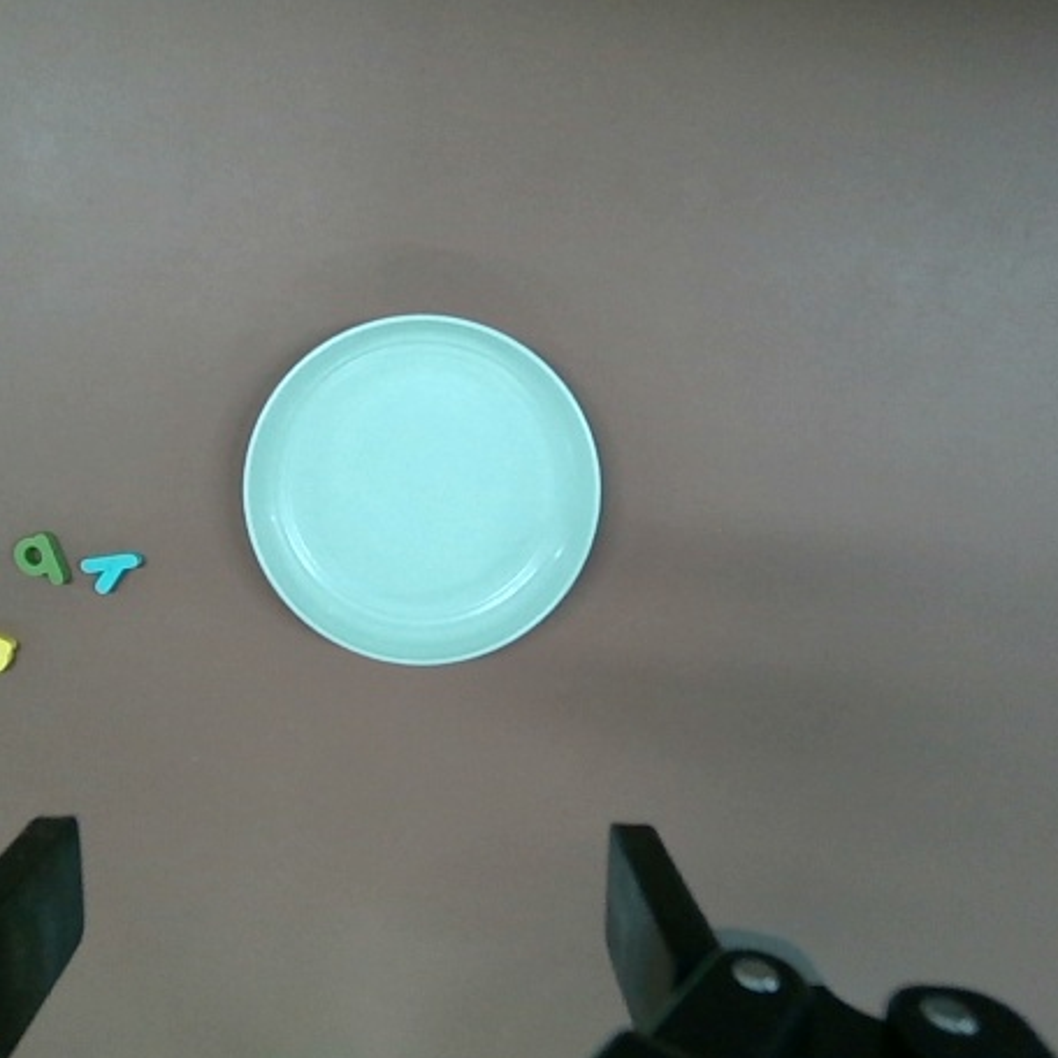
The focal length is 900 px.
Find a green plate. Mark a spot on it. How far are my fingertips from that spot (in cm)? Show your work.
Where the fingertips would meet: pixel (352, 843), depth ≈ 16.4 cm
Green plate: pixel (423, 488), depth ≈ 51.7 cm
Forward = object depth − fingertip depth = 51.7 − 16.4 = 35.3 cm
Right of the fingertips ≈ 1.7 cm
Down from the fingertips ≈ -7.6 cm
Distance = √(forward² + right² + down²) = √(35.3² + 1.7² + (-7.6)²) = 36.1 cm
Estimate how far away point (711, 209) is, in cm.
48.5
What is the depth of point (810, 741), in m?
0.547
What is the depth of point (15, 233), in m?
0.500
